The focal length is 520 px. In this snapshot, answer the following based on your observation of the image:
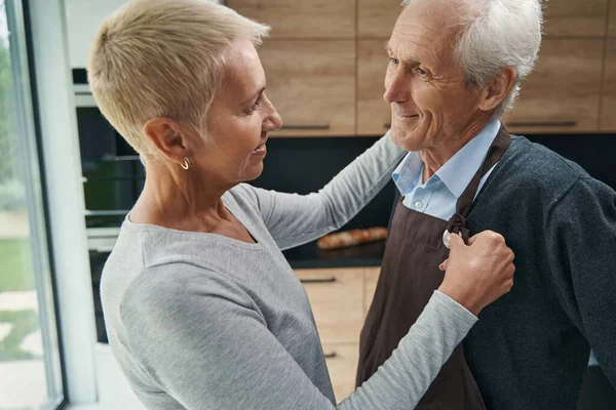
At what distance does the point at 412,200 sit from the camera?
1.17 metres

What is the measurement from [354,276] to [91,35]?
1.48 metres

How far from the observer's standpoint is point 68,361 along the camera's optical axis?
2449mm

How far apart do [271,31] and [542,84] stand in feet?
4.21

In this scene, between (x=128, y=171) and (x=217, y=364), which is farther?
(x=128, y=171)

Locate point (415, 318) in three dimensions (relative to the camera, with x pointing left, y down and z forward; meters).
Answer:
(-0.24, 0.25, 1.14)

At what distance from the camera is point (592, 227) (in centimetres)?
89

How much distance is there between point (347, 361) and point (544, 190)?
1706mm

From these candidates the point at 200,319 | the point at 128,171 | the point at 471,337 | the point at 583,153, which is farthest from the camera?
the point at 583,153

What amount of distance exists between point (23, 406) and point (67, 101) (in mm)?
1303

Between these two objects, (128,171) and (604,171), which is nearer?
(128,171)

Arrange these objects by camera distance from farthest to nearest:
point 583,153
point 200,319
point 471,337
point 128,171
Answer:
point 583,153
point 128,171
point 471,337
point 200,319

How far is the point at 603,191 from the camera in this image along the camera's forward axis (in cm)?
92

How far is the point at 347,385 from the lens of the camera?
2.44 m

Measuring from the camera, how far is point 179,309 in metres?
0.70

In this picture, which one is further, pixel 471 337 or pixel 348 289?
pixel 348 289

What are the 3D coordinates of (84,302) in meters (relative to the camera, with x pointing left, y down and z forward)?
(1.02, 0.45, 2.38)

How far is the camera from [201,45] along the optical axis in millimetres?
731

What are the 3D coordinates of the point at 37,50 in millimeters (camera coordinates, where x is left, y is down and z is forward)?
(1117, -638, 2143)

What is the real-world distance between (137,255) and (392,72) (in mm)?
619

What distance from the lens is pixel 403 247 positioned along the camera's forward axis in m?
1.16

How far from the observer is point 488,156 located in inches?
41.1

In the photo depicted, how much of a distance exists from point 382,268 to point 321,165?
1622 mm
